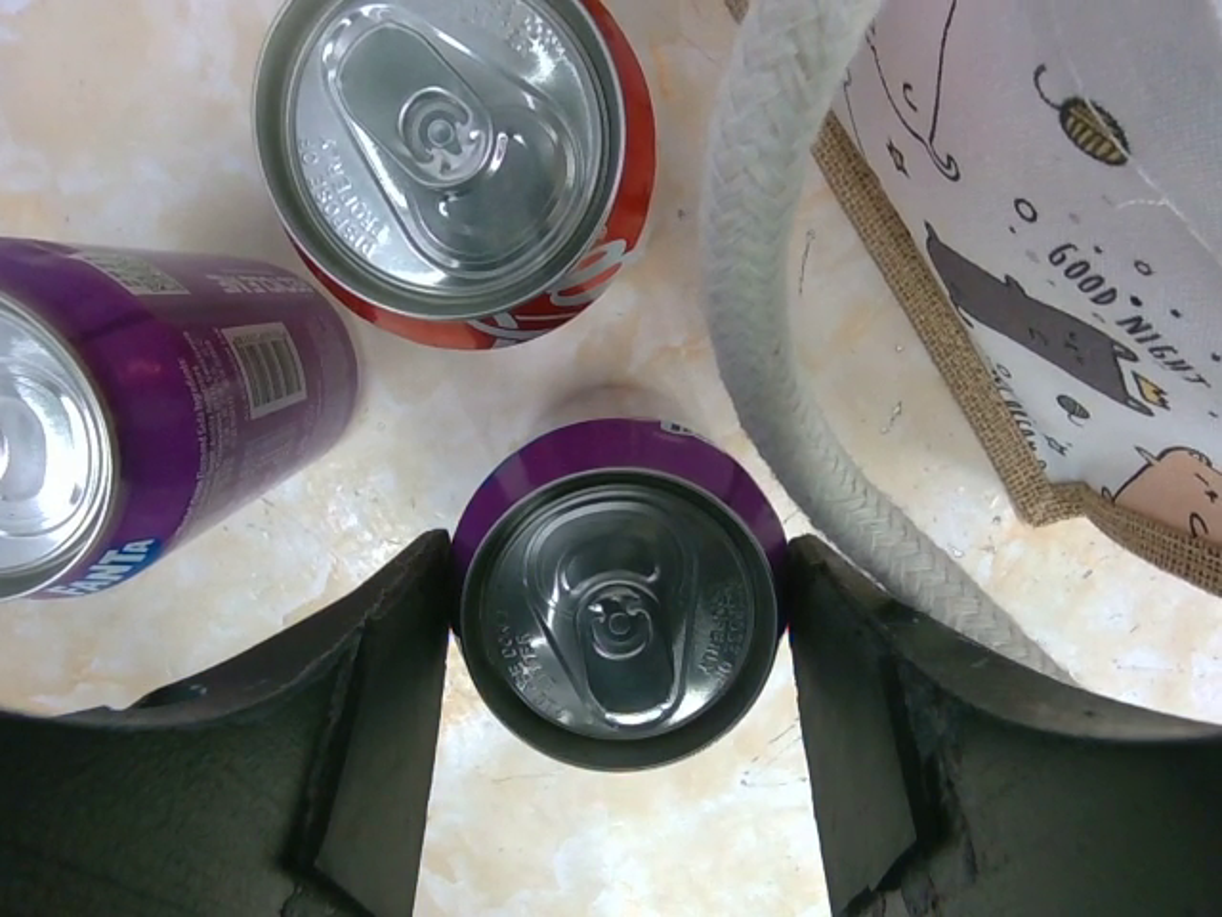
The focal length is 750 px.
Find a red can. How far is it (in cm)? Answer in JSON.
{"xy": [461, 148], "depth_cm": 10.9}
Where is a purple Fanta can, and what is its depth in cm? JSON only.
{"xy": [172, 383], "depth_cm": 12.8}
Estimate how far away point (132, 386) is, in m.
0.12
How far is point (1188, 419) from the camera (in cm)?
14.5
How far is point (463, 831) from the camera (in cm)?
26.5
